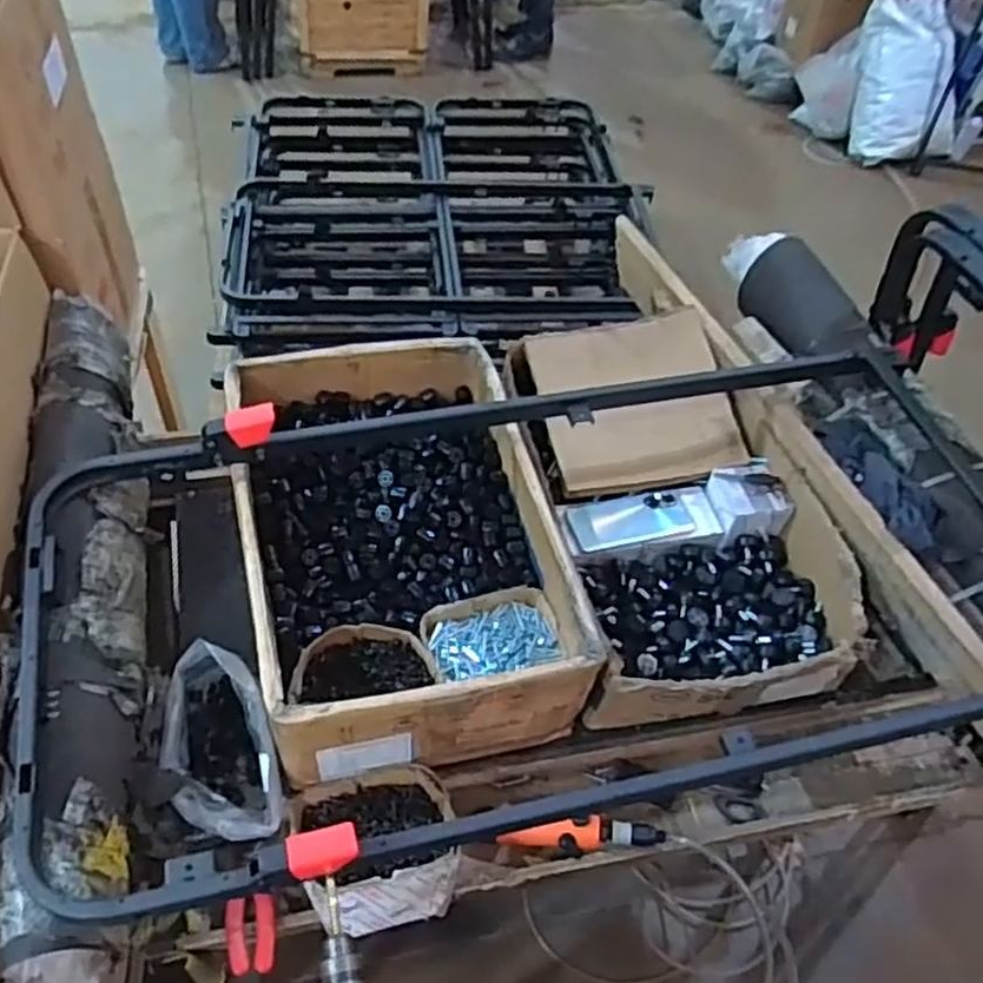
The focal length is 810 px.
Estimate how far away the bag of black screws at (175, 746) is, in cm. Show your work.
Opposite edges: (196, 640), (246, 841)
True span: about 22.8 cm
Apparent span = sqrt((246 - 196)^2 + (841 - 640)^2) = 207 px
Depth = focal length * true span / apparent span = 810 * 22.8 / 207 = 89.2 cm
